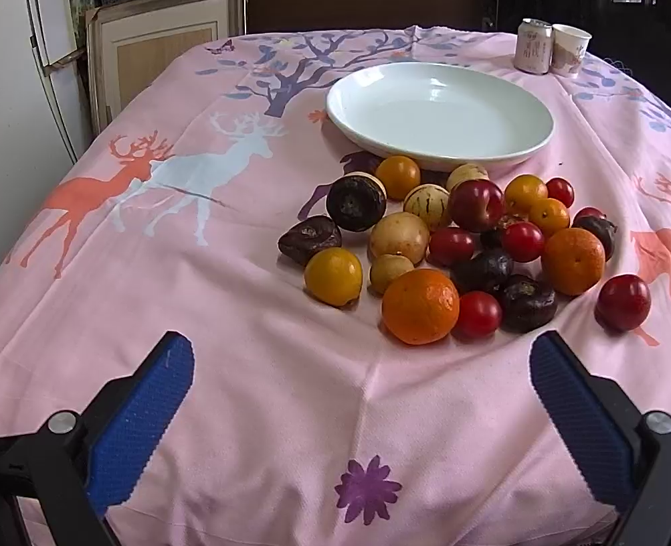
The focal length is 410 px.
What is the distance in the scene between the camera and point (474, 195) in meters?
0.271

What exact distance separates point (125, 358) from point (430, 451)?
0.187 meters

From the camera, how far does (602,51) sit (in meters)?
1.094

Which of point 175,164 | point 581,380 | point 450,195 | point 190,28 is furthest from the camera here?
point 190,28

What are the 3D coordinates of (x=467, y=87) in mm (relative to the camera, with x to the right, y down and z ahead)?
(174, -242, 484)

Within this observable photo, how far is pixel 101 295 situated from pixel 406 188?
25.6 cm

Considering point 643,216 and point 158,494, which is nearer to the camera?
point 158,494

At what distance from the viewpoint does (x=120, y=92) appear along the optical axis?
1289 mm

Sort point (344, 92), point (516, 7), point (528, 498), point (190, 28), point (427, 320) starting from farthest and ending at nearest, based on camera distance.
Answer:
point (190, 28), point (516, 7), point (344, 92), point (427, 320), point (528, 498)

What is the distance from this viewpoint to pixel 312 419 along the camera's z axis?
0.676ft

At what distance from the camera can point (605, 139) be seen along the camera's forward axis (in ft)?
1.368

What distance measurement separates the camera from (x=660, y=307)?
0.236m

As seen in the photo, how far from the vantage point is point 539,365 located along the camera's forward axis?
10.0cm

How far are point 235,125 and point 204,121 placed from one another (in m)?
0.045

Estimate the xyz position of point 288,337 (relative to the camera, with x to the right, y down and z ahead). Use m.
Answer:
(-0.029, 0.039, 0.249)

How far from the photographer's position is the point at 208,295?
0.273 metres

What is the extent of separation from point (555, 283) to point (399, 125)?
260 mm

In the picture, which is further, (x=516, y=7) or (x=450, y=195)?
(x=516, y=7)

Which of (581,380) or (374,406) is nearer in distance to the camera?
(581,380)

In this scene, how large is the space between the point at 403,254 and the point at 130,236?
220mm

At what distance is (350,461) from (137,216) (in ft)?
0.891

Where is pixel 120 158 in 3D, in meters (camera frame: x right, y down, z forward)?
(-0.247, -0.122, 0.410)

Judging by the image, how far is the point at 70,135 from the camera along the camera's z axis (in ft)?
4.248
